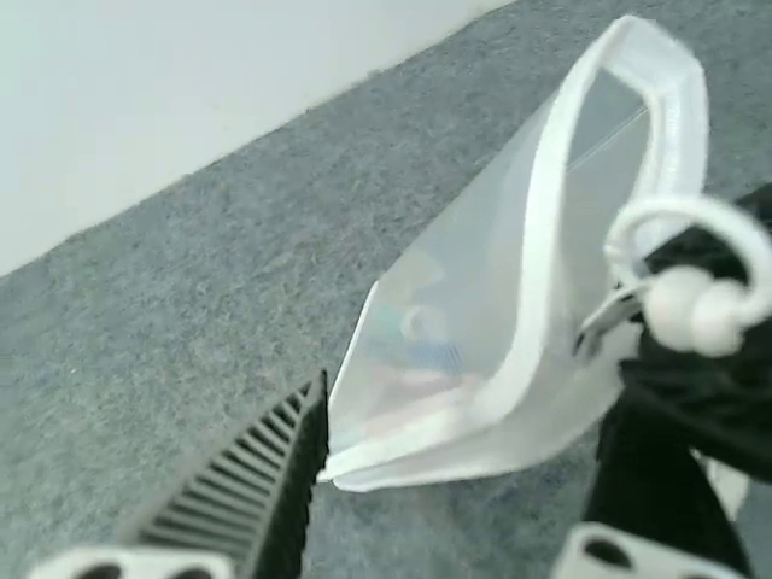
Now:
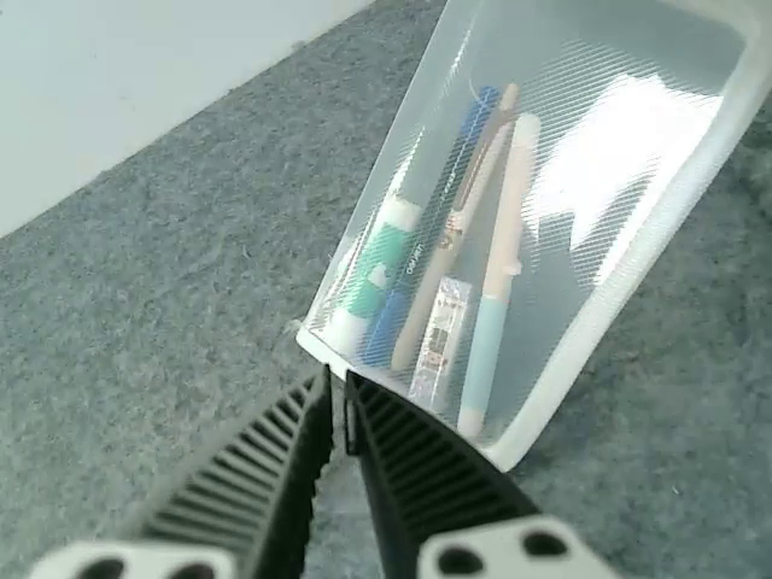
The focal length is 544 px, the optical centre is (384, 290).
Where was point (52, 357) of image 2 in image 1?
[134, 338]
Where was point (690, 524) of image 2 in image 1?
hidden
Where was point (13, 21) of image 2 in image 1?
[127, 34]
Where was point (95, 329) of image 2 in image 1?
[175, 317]
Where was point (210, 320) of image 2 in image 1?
[279, 317]
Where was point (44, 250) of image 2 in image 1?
[128, 242]
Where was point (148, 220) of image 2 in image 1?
[227, 222]
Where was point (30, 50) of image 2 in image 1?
[138, 61]
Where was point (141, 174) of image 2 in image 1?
[222, 179]
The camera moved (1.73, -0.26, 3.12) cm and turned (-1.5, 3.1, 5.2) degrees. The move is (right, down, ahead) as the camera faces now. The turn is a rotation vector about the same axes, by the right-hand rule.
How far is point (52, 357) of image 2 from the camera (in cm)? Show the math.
In image 1: (134, 338)
Lens distortion: small
With the camera's turn undone = (134, 338) rotated by (1.5, -3.1, -5.2) degrees = (103, 349)
Shift in x = 103 - 52 = 51 px
Pixels from centre = 103 - 384 = -281 px
Depth = (focal length × move right - pixels from centre × move ahead) / shift = (544 × 1.73 - (-281) × 3.12) / 51 = (941.12 - (-876.72)) / 51 = 1817.84 / 51 = 35.6 cm
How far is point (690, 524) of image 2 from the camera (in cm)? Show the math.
In image 1: hidden, so can't triangulate
Depth ≈ 21.7 cm
